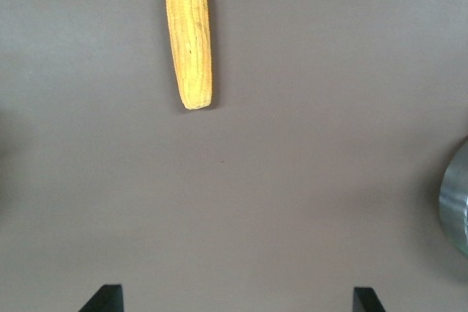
**Question:** Horizontal alignment with the corn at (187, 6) requires moving which way, left or right? Reply in plain English.
**Answer:** Left, as far as I can tell.

**Question:** How far to go forward till I'm level with the corn? Reply in plain English.
**Answer:** Around 0.324 m to go.

